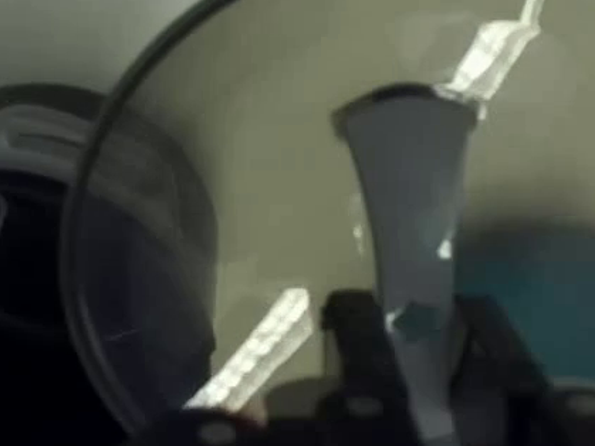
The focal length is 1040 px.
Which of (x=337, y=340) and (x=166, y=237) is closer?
(x=337, y=340)

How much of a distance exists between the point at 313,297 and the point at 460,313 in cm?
3.3

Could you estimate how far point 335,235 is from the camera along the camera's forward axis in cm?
18.4

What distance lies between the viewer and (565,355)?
0.188 m

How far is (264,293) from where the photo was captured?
188 millimetres

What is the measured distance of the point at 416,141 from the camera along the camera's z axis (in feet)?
0.576

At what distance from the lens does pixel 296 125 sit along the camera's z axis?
0.180m

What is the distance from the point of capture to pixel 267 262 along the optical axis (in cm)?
18.7

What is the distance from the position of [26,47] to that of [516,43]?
0.658ft

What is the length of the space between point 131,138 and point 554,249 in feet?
0.250

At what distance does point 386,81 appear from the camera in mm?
177

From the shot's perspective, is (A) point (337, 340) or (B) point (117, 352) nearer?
(A) point (337, 340)

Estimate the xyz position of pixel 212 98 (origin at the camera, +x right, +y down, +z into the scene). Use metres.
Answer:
(-0.015, -0.021, 0.178)

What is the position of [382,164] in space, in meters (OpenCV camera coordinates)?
(0.014, -0.010, 0.175)

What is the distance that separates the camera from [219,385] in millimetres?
193

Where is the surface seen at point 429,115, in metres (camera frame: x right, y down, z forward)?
(0.022, -0.018, 0.176)

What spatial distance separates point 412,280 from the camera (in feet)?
0.564

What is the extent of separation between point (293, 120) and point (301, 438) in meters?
0.067

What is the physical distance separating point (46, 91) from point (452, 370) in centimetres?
20.8

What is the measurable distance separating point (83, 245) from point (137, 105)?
0.088ft

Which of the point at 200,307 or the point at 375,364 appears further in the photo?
the point at 200,307
